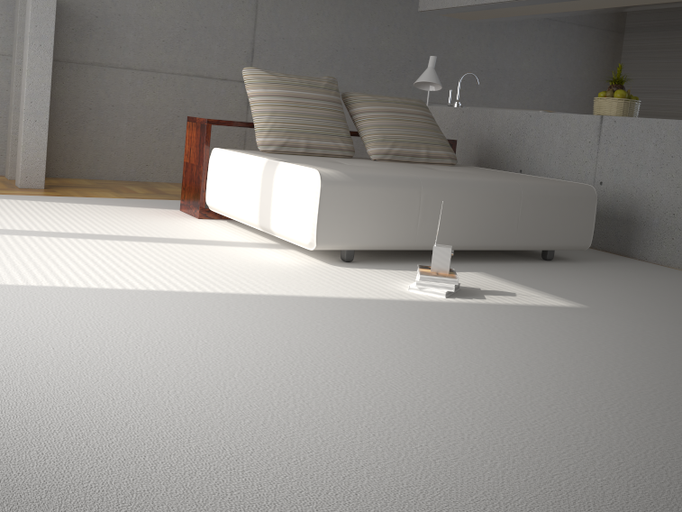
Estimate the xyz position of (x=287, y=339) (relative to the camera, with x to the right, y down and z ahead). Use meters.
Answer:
(-0.19, 0.30, 2.90)

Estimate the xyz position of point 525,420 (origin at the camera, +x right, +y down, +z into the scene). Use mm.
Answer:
(526, 466, 2359)

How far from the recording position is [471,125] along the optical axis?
289 inches

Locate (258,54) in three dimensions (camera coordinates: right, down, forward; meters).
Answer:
(-0.87, -2.10, 8.16)

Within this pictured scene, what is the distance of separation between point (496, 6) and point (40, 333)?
5794 millimetres

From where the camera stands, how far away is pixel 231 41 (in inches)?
314

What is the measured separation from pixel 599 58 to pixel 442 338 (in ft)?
28.4

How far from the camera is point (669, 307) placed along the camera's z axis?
4212mm

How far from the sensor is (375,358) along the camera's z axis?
279cm

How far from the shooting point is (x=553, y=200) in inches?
203

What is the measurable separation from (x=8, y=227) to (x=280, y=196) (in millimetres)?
1588

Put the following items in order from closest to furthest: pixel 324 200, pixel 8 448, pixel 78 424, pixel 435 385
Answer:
pixel 8 448 < pixel 78 424 < pixel 435 385 < pixel 324 200

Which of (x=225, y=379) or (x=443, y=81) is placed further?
(x=443, y=81)

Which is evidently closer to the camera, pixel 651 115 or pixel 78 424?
pixel 78 424

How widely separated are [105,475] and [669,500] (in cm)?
129

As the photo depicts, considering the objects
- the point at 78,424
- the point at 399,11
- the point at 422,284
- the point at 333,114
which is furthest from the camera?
the point at 399,11

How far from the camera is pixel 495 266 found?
4.93 meters

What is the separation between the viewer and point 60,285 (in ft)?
10.9

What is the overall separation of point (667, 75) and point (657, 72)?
0.51 ft

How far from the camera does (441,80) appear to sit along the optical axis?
371 inches

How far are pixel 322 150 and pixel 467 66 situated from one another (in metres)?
4.54

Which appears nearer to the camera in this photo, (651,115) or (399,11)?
(399,11)

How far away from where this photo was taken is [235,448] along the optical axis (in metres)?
1.95
